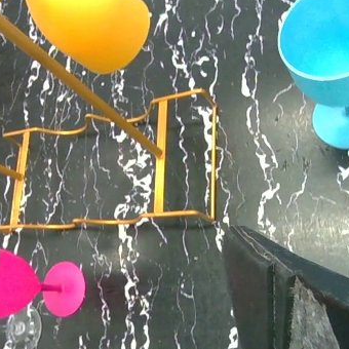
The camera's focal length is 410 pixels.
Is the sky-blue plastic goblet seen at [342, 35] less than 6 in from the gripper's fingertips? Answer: nope
